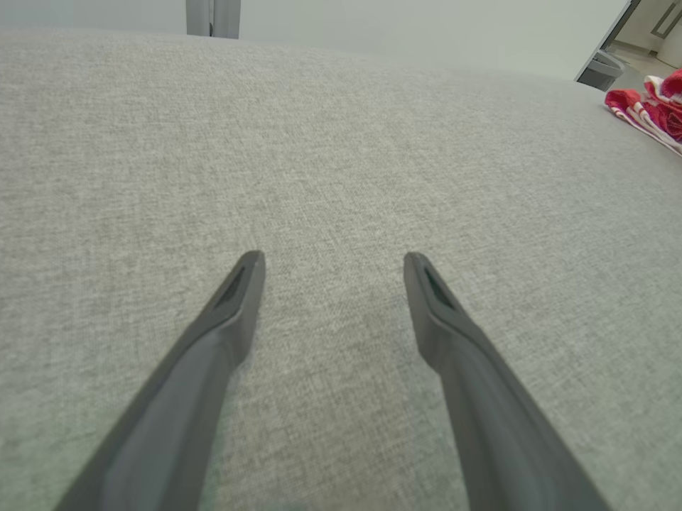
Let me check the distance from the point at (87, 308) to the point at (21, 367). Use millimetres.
18mm.
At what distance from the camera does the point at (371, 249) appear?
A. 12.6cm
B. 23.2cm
A
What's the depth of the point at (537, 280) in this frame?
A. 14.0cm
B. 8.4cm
A
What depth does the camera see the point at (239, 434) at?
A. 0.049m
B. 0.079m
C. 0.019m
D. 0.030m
B
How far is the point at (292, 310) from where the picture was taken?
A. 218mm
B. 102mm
B
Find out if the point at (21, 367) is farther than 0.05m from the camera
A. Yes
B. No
A
